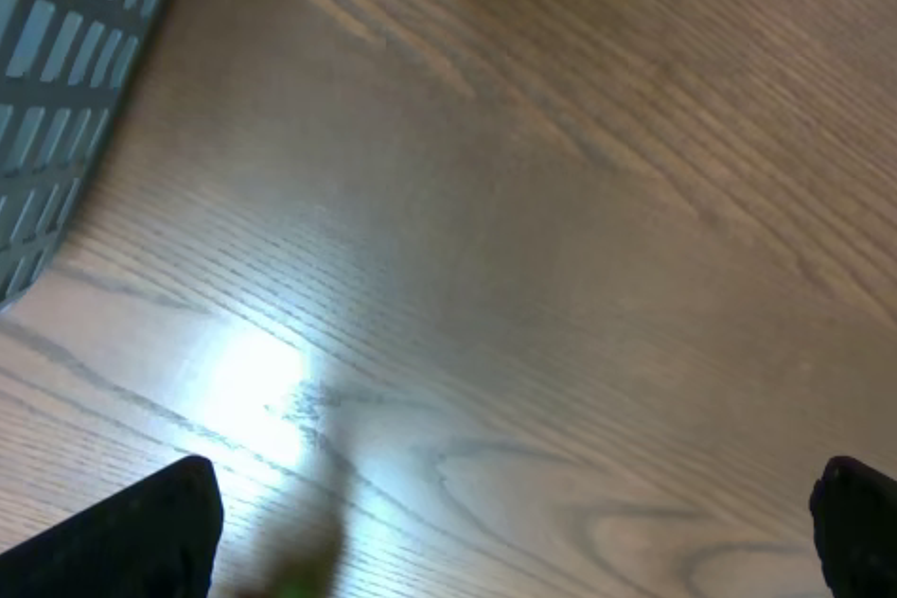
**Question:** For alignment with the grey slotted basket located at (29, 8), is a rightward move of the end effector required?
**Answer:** no

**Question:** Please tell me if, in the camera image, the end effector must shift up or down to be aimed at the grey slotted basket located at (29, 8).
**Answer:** up

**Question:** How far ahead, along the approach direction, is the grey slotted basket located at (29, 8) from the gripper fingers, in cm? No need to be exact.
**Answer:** 14

